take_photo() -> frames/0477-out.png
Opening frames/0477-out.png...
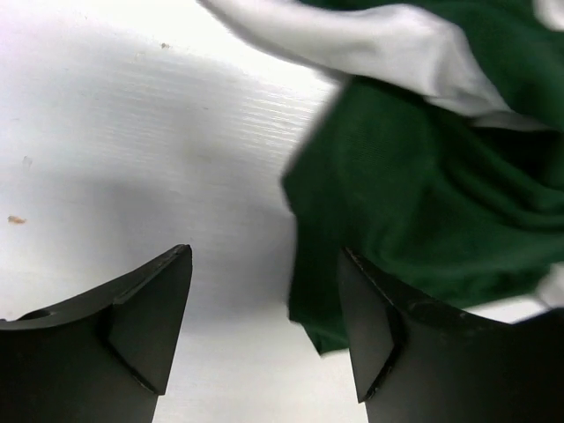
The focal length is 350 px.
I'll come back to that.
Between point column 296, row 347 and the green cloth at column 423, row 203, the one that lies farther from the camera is point column 296, row 347.
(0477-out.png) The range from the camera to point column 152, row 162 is 15.0 centimeters.
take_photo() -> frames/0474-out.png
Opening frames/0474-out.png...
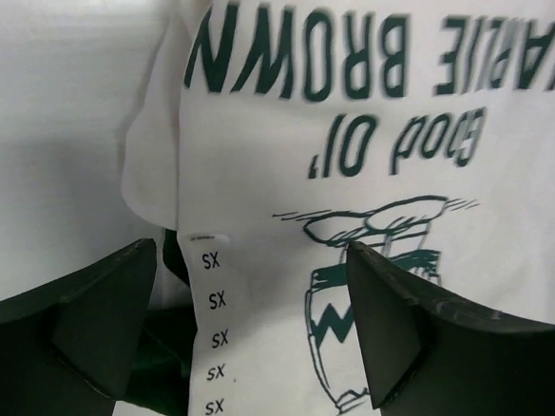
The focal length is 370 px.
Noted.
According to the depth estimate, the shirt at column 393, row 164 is 18.8 centimeters from the camera.
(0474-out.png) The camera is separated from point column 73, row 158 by 15.3 centimeters.
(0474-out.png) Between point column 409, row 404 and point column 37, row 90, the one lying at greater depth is point column 37, row 90.
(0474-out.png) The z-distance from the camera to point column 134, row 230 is 17.5 centimeters.
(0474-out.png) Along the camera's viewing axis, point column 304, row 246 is 18.3 centimeters out.
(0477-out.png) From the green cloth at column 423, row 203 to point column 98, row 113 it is 15.0 centimeters.
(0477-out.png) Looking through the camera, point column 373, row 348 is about 9.4 centimeters away.
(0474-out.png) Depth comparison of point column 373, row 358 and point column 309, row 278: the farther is point column 309, row 278.
